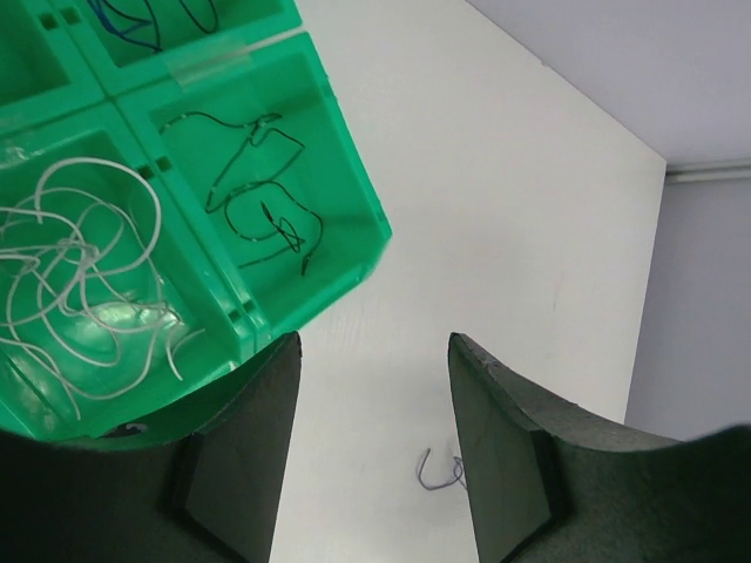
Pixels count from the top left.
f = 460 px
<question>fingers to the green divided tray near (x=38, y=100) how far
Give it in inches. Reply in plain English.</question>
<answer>Measured at the fingertips, my distance to the green divided tray near (x=38, y=100) is 7.2 inches.</answer>
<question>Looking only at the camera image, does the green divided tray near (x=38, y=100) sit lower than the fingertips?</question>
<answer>No.</answer>
